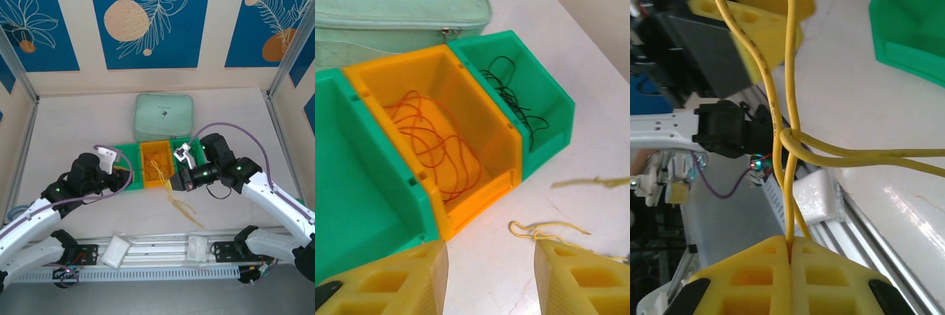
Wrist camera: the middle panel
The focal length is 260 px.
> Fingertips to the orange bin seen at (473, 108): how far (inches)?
9 in
